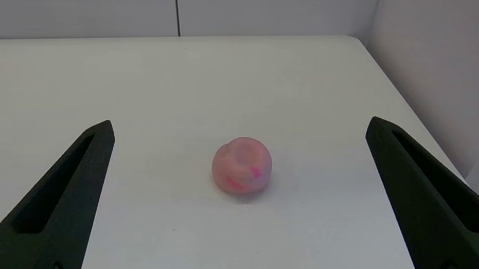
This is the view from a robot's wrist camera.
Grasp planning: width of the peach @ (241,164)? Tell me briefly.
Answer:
Best guess: 2.5 inches.
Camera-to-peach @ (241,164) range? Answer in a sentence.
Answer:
It's about 13.3 inches away.
